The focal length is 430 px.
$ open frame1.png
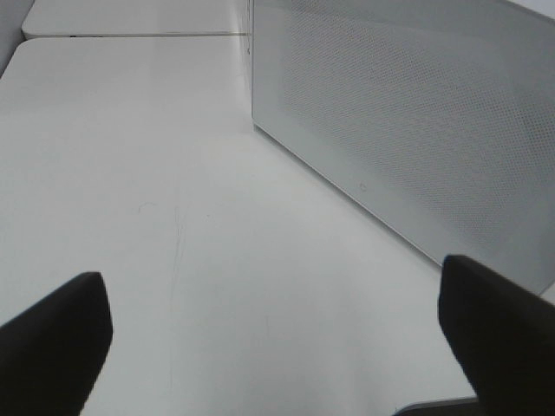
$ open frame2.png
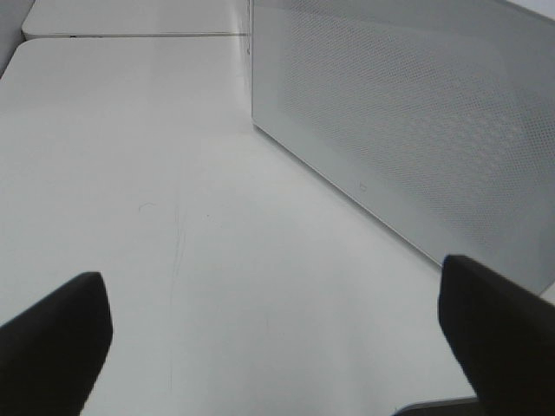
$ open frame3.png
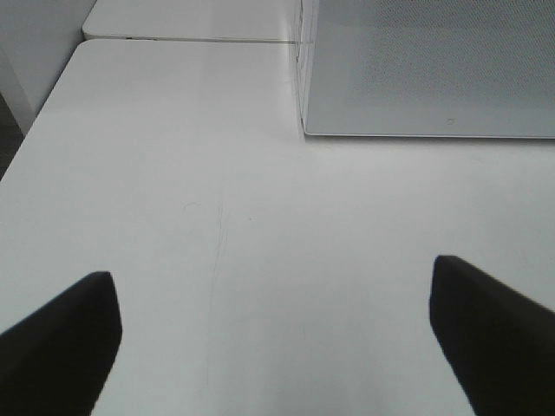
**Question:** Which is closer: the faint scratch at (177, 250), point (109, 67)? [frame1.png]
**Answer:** The faint scratch at (177, 250)

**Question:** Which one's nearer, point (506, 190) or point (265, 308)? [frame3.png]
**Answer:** Point (265, 308)

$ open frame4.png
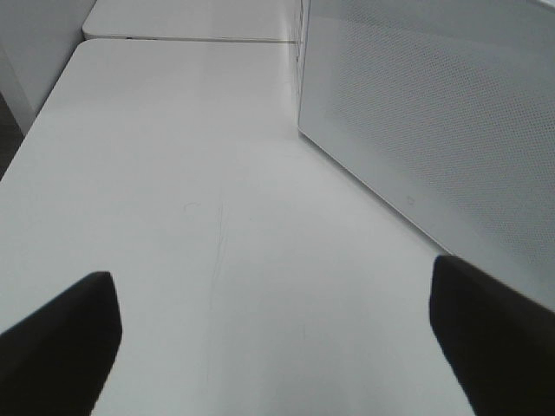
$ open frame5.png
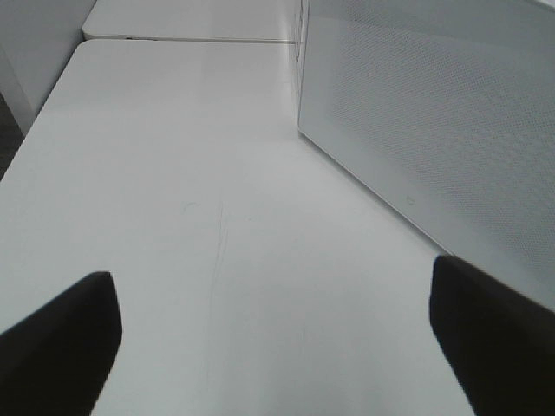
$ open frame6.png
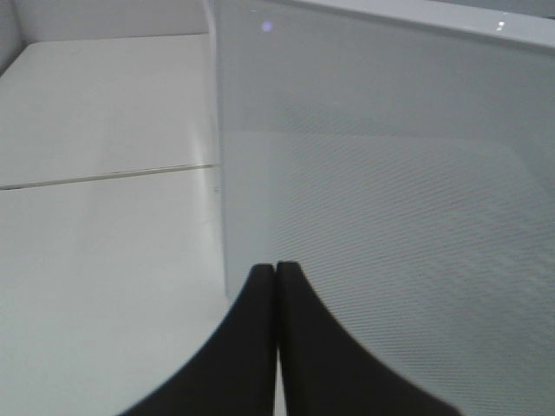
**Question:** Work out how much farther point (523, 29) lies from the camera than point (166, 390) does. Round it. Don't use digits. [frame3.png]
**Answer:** Nine centimetres

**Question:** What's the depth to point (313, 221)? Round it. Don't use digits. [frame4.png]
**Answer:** Forty-five centimetres

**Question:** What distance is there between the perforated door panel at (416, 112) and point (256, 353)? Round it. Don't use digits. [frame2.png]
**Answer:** Twenty-three centimetres

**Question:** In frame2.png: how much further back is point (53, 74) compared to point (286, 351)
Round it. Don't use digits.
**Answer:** Twenty-four centimetres

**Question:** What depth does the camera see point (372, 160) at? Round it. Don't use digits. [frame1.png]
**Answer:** Forty-one centimetres

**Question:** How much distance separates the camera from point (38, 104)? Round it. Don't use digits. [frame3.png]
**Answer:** Fifty-seven centimetres

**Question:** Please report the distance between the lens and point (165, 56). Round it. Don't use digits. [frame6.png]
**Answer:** Ninety centimetres

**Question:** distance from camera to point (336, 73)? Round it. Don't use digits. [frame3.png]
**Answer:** Forty-five centimetres

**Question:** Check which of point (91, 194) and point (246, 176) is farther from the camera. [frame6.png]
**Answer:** Point (91, 194)

